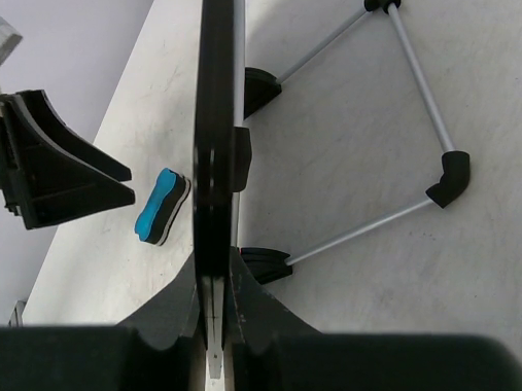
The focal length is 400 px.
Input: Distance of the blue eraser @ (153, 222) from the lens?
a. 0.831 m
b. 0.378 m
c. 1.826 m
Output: b
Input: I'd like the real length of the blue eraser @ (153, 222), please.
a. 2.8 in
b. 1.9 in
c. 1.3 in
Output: a
